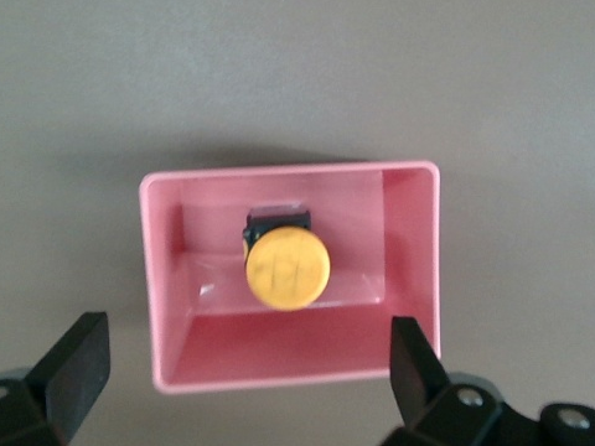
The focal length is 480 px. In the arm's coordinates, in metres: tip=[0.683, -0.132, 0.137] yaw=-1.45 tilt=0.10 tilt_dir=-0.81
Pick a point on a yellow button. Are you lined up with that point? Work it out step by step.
Yellow button: at (288, 266)
Going straight down, the gripper lands at: (251, 276)
Offset right in the picture: about 0.016 m
Offset up in the picture: about 0.003 m
Picture right, in the arm's axes = (cos(yaw), sin(yaw)) = (cos(-1.45), sin(-1.45)) = (0.121, -0.993)
Picture up, in the arm's axes = (-sin(yaw), cos(yaw)) = (0.993, 0.121)
Move = offset right * picture right + offset up * picture up = 0.016 * (0.121, -0.993) + 0.003 * (0.993, 0.121) = (0.005, -0.016) m
Target = tip + move = (0.683, -0.132) + (0.005, -0.016) = (0.688, -0.148) m
Distance to move = sqrt(0.005^2 + (-0.016)^2) = 0.017 m
Lined up (within 0.02 m)? 0.017 < 0.02, so yes
